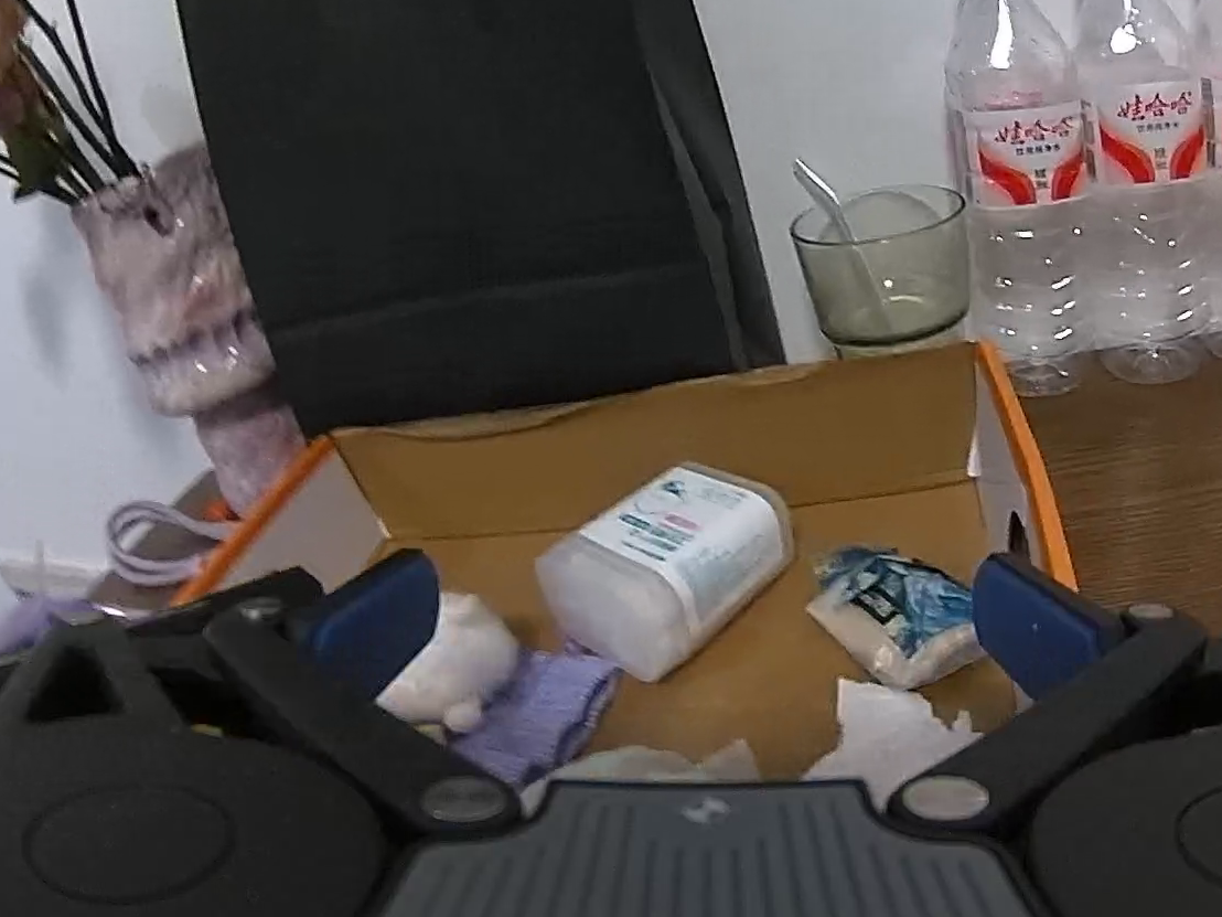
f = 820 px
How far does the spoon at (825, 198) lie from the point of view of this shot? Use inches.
Maybe 16.6 inches.
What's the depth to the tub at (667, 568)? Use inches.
Roughly 11.2 inches.
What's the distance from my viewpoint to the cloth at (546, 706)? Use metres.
Maybe 0.277 metres.
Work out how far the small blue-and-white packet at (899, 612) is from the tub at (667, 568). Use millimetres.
Best guess: 83 millimetres.
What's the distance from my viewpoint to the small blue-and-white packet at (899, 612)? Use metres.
0.270 metres from the camera.
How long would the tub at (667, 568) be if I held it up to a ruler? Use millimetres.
98 millimetres end to end.
